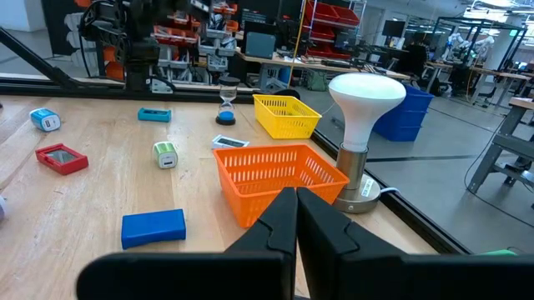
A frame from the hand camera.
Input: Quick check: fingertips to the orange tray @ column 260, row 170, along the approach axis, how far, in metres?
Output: 0.268 metres
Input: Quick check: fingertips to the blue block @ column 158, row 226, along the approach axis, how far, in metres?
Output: 0.137 metres
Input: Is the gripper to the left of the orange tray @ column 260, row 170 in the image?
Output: nope
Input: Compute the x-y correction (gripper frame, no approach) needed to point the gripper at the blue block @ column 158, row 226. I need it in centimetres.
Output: 12.2 centimetres left / 11.5 centimetres down
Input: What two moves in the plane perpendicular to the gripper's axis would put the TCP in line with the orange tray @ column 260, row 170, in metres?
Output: 0.020 metres left / 0.111 metres down
